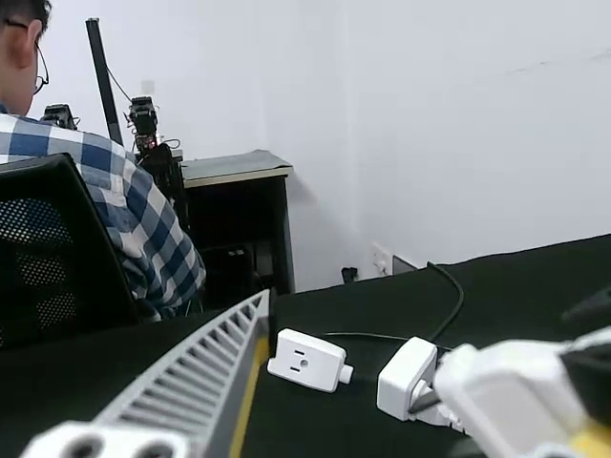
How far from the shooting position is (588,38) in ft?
1.968

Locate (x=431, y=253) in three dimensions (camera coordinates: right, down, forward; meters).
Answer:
(0.339, 0.070, 1.077)

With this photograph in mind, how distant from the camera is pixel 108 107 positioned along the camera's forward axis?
1.146m

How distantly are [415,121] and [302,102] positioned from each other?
457 millimetres

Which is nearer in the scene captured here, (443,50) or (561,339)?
(561,339)

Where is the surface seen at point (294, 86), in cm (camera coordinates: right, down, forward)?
(-0.3, -44.1, 138.1)

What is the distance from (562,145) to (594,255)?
0.226 m

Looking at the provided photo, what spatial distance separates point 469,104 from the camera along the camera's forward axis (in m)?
0.861

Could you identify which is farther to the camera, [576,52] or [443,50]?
[443,50]

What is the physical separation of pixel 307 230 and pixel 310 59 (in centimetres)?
55.9

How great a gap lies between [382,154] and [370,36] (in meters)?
0.326

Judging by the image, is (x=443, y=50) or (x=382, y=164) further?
(x=382, y=164)

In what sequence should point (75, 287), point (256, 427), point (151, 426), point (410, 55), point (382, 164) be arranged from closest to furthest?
point (151, 426) < point (256, 427) < point (75, 287) < point (410, 55) < point (382, 164)

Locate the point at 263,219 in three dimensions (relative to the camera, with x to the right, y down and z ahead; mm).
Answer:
(-109, -17, 1461)

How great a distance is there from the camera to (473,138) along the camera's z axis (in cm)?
86.3

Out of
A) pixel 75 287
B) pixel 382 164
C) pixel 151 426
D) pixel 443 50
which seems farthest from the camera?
pixel 382 164

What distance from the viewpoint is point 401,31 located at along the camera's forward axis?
41.79 inches

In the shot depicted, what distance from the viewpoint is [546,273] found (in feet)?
1.559

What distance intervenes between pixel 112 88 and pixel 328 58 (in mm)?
646

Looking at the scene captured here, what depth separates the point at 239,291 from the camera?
1.375 meters

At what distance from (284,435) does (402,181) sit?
3.193 feet

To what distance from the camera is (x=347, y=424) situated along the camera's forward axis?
10.79 inches

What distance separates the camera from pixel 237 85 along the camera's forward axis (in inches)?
53.81
